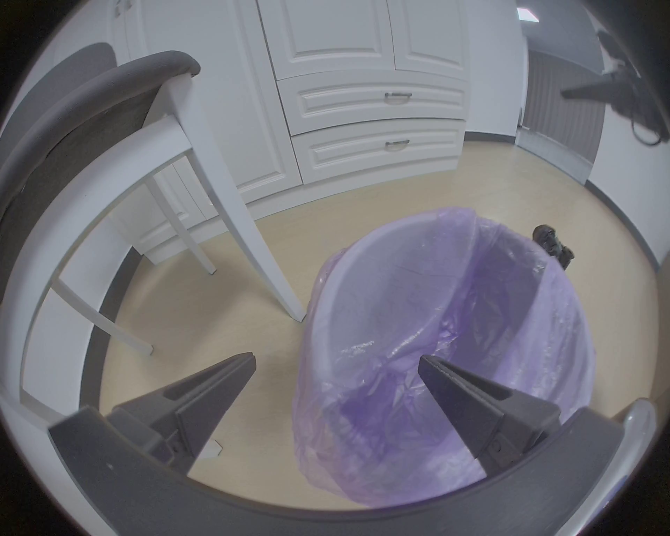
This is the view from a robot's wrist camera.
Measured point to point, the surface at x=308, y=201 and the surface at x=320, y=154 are 8 inches apart.
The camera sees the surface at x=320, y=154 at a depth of 23 inches.
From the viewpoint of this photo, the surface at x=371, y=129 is 21 inches away.
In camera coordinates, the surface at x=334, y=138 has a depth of 21 inches.
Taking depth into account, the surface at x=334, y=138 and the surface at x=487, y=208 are 24 inches apart.
